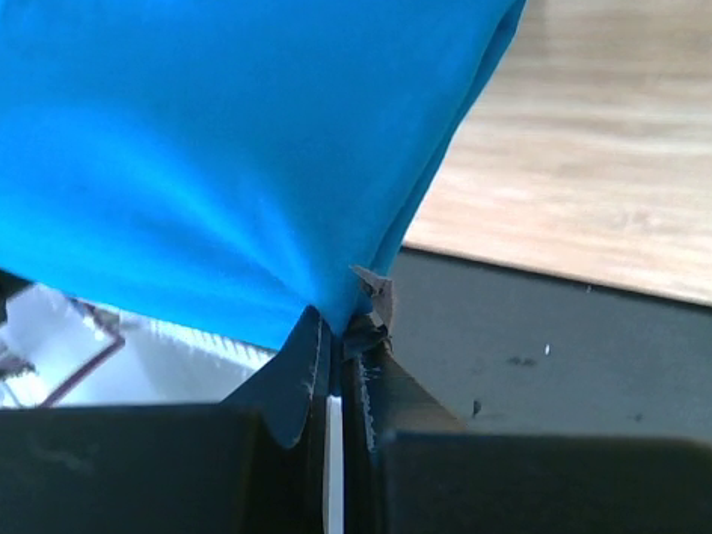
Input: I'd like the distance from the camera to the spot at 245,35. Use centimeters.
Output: About 18.5 cm.
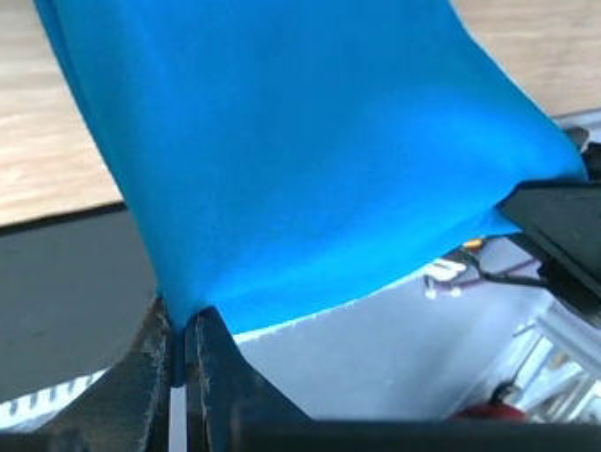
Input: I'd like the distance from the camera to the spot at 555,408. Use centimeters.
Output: About 116.4 cm.
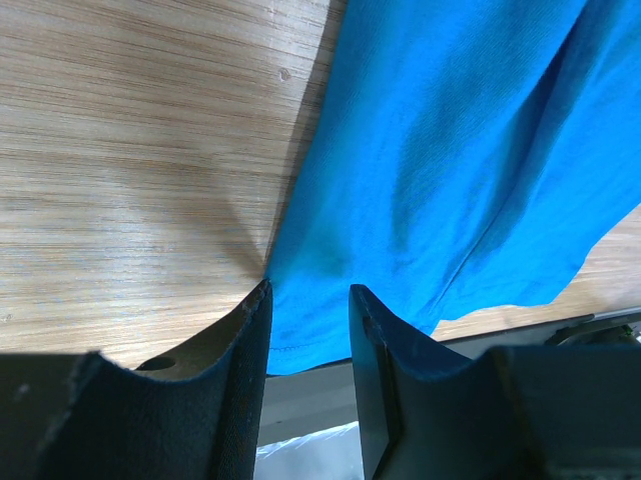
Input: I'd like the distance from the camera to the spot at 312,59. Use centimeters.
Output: About 9.3 cm.
